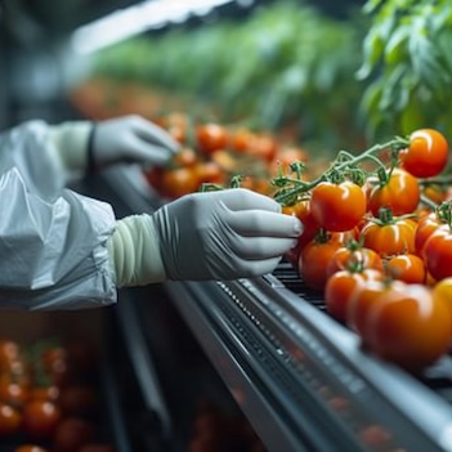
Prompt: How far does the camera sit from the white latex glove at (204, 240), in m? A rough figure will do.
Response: Its depth is about 1.22 m.

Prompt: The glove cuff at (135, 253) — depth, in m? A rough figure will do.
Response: Looks like 1.27 m.

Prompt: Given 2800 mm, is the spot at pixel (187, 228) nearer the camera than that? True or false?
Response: True.

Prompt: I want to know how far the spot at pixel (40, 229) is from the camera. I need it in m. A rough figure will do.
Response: Its depth is about 1.18 m.

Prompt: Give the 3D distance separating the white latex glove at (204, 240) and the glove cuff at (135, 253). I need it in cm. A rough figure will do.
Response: About 9 cm, straight-line.

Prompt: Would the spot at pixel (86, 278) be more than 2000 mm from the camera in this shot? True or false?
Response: False.

